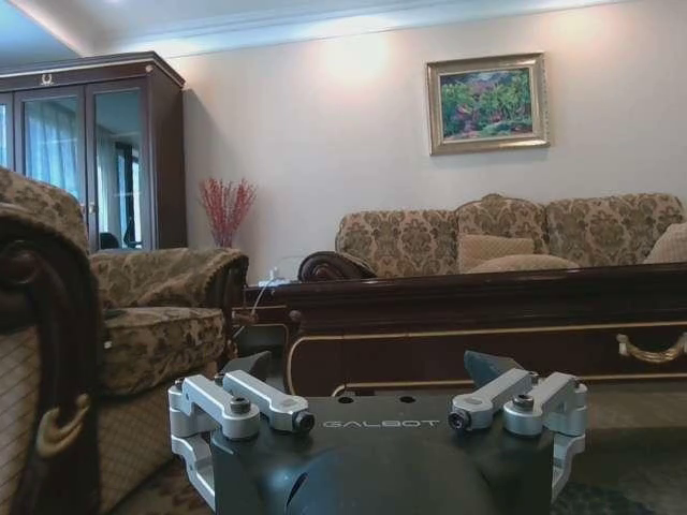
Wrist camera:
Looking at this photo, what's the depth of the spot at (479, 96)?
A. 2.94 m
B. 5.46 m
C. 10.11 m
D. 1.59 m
A.
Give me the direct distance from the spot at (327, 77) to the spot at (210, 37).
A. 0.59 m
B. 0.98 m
B.
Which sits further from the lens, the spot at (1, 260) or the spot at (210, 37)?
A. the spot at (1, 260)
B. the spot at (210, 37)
B.
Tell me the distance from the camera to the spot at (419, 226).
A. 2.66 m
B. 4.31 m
A.
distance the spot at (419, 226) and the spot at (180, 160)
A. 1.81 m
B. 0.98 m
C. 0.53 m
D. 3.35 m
A.
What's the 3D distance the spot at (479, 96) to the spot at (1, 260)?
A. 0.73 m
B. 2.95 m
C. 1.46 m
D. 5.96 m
B.
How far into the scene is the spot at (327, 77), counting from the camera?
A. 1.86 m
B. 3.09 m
B.
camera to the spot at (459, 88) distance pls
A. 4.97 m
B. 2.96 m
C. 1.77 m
B.
